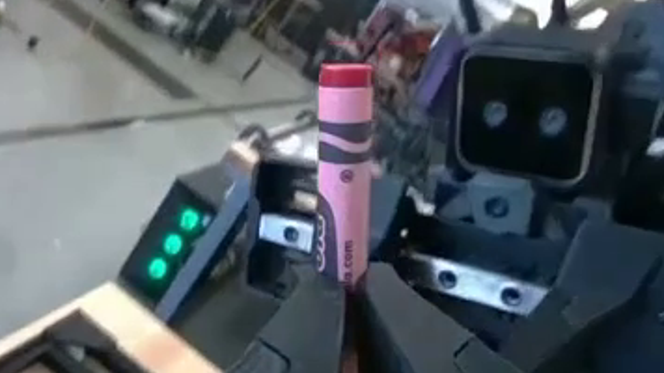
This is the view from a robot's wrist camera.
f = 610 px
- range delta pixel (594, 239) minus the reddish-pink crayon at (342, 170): 3.0 inches
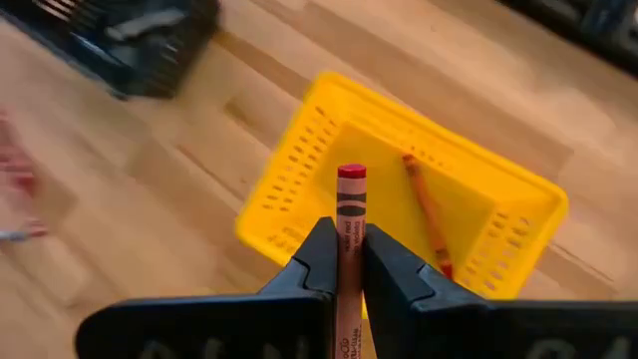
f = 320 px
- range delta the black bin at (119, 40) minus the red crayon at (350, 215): 7.4 inches
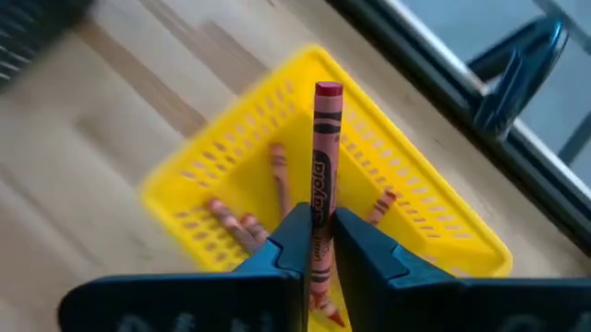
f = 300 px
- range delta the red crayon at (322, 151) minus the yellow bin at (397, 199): -4.0 inches
